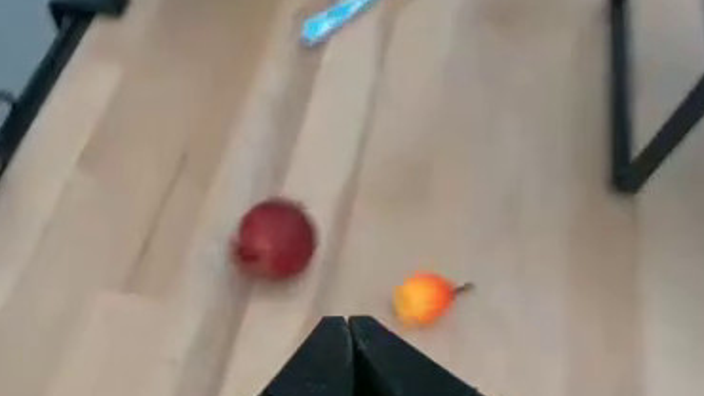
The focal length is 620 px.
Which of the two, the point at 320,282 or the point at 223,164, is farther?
the point at 223,164

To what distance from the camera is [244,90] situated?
0.45 meters

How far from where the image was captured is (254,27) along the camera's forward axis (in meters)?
0.49

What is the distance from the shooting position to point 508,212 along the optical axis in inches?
16.50

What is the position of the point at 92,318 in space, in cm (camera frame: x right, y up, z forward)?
(-15.2, -7.1, 34.1)

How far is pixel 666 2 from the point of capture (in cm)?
55.6

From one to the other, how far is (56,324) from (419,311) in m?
0.21

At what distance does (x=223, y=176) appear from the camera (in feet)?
1.34

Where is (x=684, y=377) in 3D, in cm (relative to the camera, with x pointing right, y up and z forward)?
(19.1, -10.5, 37.1)

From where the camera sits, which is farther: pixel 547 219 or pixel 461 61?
pixel 461 61

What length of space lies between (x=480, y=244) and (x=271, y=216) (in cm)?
14.1

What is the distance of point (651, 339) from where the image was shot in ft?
1.25

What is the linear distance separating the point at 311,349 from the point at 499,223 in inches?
13.46

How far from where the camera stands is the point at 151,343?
1.110 feet

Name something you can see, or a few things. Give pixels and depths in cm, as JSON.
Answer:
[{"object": "dark red round", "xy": [276, 238], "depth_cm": 34.4}]

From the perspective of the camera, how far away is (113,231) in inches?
14.72

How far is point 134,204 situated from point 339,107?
162 mm

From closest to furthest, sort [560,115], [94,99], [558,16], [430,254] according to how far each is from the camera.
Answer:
[430,254] < [94,99] < [560,115] < [558,16]
